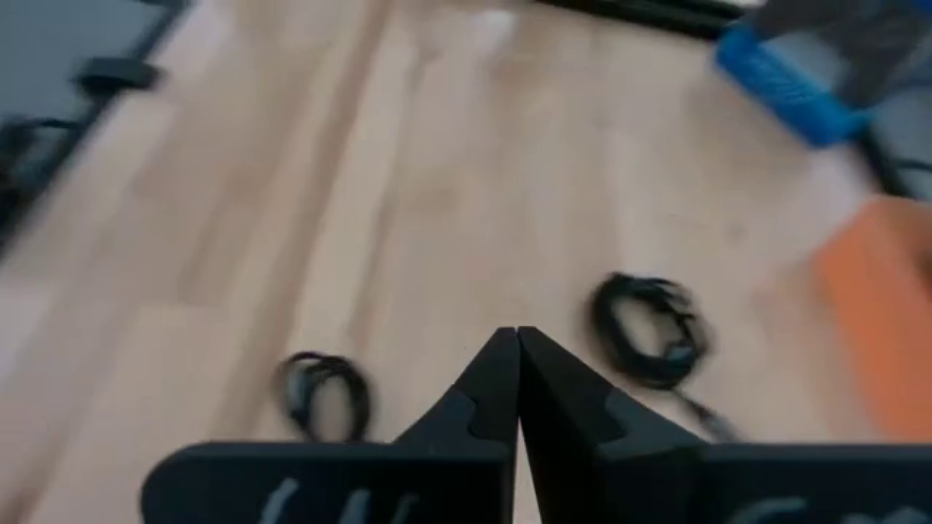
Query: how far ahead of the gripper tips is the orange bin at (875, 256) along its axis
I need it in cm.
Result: Approx. 23.8 cm.
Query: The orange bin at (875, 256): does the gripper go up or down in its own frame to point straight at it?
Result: Move down.
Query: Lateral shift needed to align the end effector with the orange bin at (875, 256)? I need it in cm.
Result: From here, 29.7 cm right.
